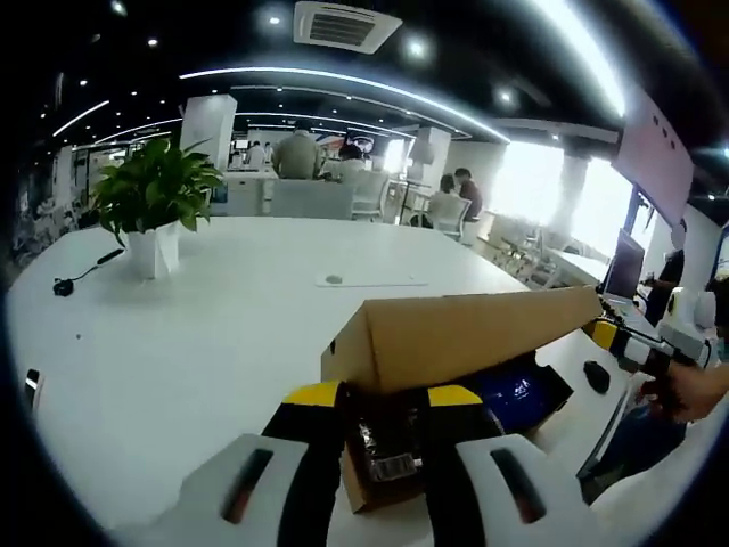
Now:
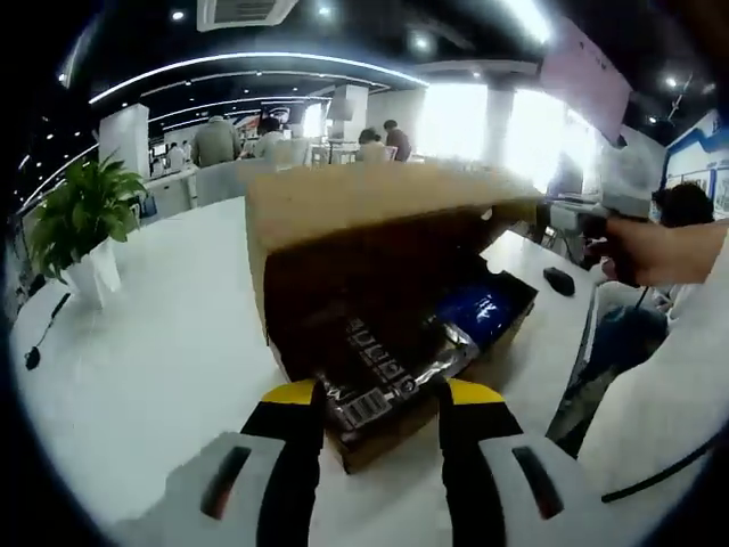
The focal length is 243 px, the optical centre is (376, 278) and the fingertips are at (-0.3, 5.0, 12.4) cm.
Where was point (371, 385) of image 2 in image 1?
[405, 450]
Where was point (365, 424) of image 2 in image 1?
[390, 480]
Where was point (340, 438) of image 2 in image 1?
[364, 476]
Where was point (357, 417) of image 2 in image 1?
[385, 473]
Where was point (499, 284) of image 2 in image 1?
[540, 376]
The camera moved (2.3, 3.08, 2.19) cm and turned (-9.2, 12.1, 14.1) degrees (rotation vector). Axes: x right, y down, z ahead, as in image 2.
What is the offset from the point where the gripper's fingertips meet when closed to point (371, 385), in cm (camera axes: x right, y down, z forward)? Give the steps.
In image 1: (405, 450)
Lens distortion: too large to triangulate
Depth by eye ≈ 18.1 cm
Right of the camera ≈ -0.4 cm
Down from the camera ≈ 8.6 cm
From the fingertips = (right, down, depth) - fingertips = (-0.4, 8.6, 18.1) - (-0.3, 5.0, 12.4) = (-0.1, 3.6, 5.7) cm
Would the fingertips close on that exact spot? no
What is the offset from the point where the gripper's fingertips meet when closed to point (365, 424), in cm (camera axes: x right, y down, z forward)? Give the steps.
In image 1: (390, 480)
Lens distortion: too large to triangulate
Depth by eye ≈ 15.2 cm
Right of the camera ≈ -0.9 cm
Down from the camera ≈ 10.5 cm
From the fingertips = (right, down, depth) - fingertips = (-0.9, 10.5, 15.2) - (-0.3, 5.0, 12.4) = (-0.6, 5.5, 2.8) cm
Would the fingertips close on that exact spot? no
